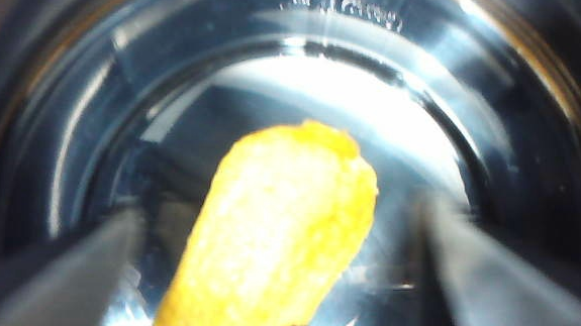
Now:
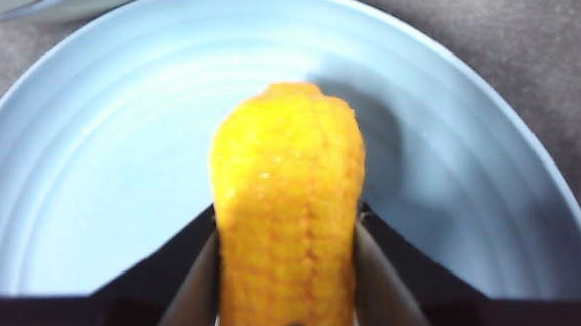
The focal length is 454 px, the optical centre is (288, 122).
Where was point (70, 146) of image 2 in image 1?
out of view
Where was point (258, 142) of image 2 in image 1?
moved
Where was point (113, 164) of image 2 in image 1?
out of view
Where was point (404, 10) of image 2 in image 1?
out of view
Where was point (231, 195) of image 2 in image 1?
moved
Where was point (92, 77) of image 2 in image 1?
out of view
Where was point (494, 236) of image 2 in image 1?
out of view
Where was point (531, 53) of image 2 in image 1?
out of view
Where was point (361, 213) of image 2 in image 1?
on the gripper
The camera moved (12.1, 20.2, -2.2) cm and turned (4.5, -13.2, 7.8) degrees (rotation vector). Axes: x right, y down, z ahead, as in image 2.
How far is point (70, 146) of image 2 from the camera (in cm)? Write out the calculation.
In image 1: out of view, so can't triangulate
Depth by eye ≈ 16.5 cm
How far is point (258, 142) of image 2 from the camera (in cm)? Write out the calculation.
In image 1: it moved, so can't triangulate
Depth by eye ≈ 10.1 cm
